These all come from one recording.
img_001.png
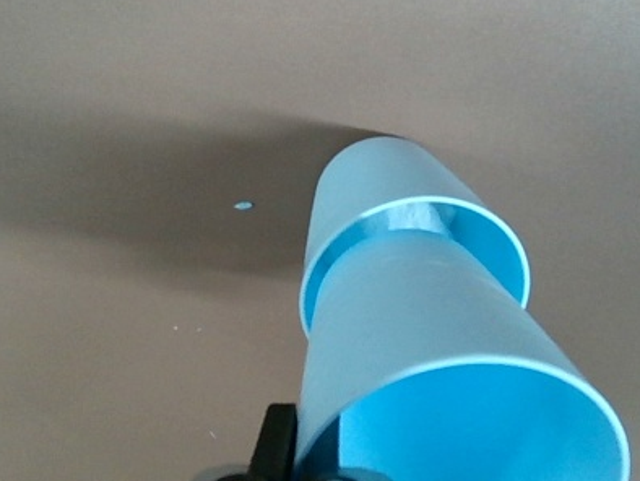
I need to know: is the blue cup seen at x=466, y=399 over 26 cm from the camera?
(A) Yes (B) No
(B) No
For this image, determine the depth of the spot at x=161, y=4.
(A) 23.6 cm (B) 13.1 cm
(A) 23.6 cm
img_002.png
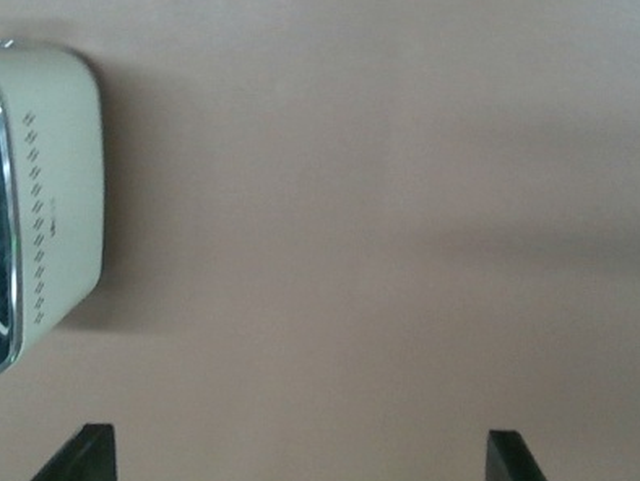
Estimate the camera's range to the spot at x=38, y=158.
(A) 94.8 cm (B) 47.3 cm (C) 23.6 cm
(B) 47.3 cm
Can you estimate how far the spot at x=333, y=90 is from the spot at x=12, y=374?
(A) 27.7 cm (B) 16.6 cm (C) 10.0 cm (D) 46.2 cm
(D) 46.2 cm
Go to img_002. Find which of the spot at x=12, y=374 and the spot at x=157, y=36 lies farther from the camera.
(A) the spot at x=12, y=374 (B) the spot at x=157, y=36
(A) the spot at x=12, y=374
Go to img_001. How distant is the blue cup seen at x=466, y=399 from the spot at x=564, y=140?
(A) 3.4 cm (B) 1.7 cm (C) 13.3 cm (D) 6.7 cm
(C) 13.3 cm
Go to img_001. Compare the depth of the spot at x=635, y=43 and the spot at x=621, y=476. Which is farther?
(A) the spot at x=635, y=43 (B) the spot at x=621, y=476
(A) the spot at x=635, y=43
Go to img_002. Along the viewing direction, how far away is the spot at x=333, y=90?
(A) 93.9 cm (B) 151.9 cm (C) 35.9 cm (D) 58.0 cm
(D) 58.0 cm
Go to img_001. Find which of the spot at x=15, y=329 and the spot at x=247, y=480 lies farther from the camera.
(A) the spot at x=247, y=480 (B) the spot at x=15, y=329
(B) the spot at x=15, y=329
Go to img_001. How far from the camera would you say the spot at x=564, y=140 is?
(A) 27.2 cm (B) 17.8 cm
(A) 27.2 cm
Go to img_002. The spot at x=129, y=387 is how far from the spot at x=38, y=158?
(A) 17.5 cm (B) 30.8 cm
(B) 30.8 cm
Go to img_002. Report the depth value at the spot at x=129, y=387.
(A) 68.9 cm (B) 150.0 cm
(A) 68.9 cm
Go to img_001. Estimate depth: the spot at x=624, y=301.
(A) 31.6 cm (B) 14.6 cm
(A) 31.6 cm
